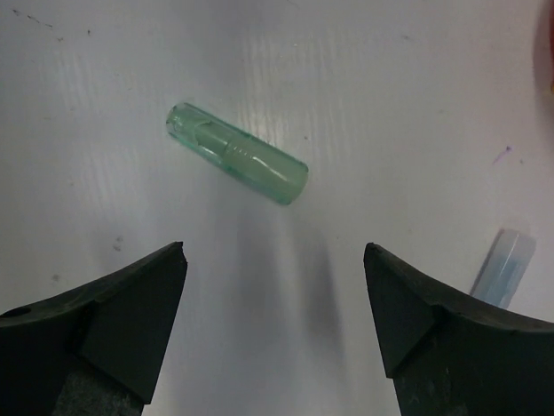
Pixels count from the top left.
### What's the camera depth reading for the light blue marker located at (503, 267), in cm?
22.1 cm

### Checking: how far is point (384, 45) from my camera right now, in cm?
20.7 cm

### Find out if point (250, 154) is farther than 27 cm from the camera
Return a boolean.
false

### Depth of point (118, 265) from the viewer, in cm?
20.7 cm

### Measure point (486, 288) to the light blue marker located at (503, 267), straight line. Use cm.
1.8 cm

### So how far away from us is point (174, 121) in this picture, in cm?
19.9 cm

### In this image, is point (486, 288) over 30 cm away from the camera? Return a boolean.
false

